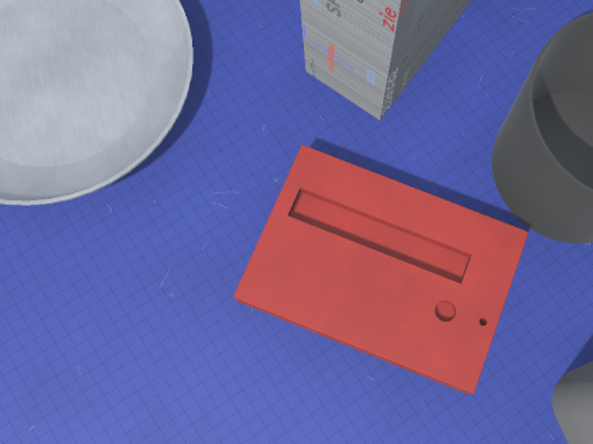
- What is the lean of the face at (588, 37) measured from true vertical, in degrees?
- 2°.
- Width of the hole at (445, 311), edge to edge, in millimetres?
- 12 millimeters.
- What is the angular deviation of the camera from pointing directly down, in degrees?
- 17°.
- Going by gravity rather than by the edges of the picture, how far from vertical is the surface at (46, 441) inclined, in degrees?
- 90°.
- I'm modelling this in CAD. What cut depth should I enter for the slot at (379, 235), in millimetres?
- 8 millimeters.
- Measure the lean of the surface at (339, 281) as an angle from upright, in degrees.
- 90°.
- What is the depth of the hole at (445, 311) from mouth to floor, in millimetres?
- 5 millimeters.
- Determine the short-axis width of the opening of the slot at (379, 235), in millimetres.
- 18 millimeters.
